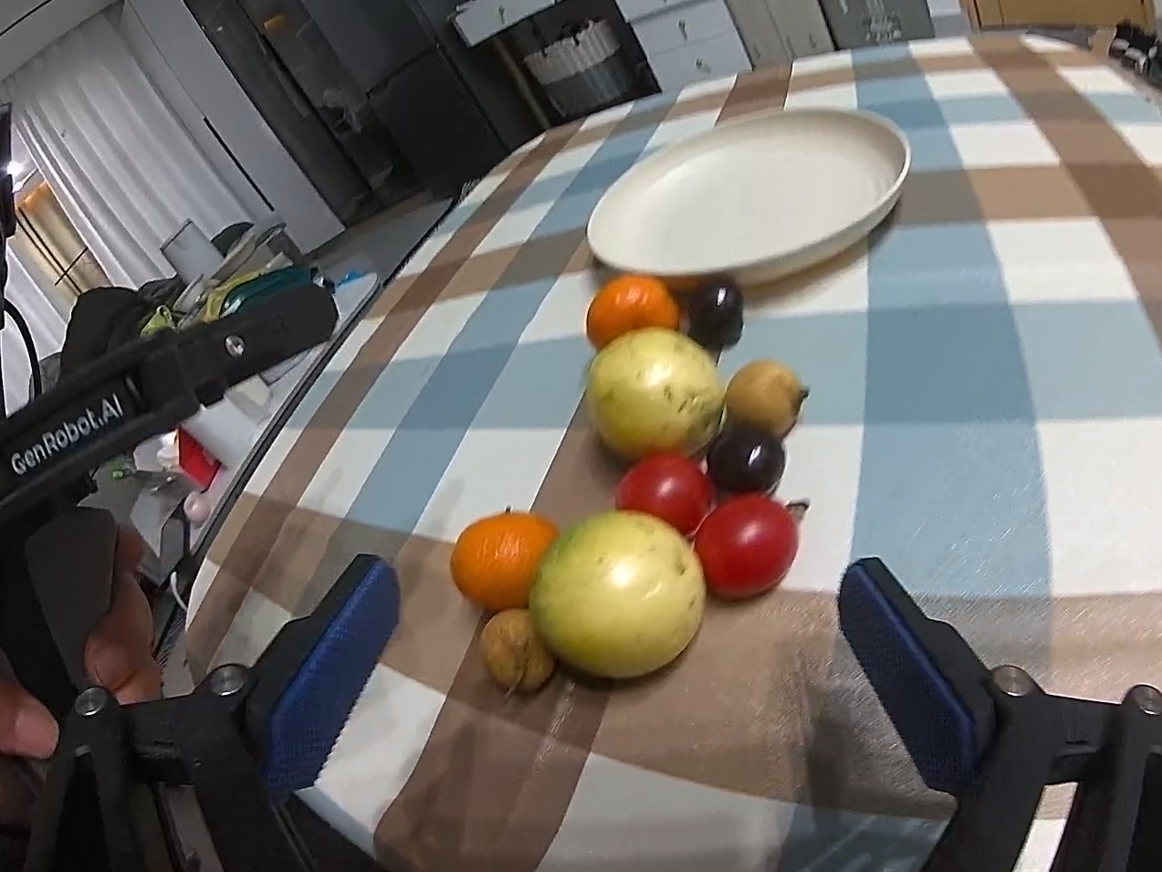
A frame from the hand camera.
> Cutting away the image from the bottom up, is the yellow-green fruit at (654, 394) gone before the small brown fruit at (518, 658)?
No.
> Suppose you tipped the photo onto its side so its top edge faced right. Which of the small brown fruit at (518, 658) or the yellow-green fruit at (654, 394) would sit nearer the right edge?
The yellow-green fruit.
